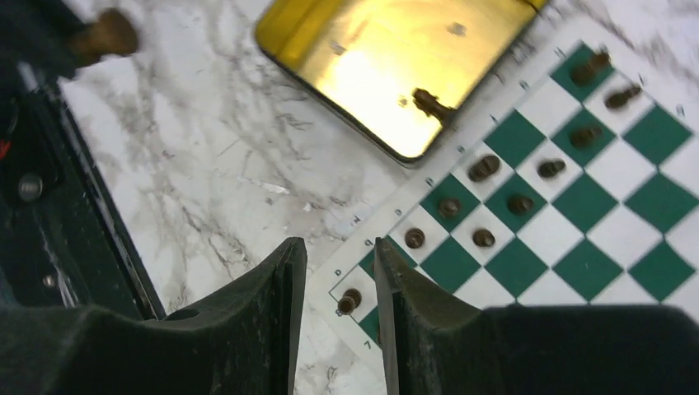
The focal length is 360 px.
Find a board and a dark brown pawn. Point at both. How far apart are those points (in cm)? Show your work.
Board: at (600, 246), depth: about 28.0 cm
Dark brown pawn: at (350, 300), depth: about 30.0 cm
Gap across the image: about 20.3 cm
Depth gap = 30.0 - 28.0 = 2.0 cm
Straight-line distance = sqrt(gap across the image^2 + depth gap^2) = sqrt(20.3^2 + 2.0^2) = 20.4 cm
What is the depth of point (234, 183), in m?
0.339
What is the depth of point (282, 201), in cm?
33.0
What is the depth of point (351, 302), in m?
0.300
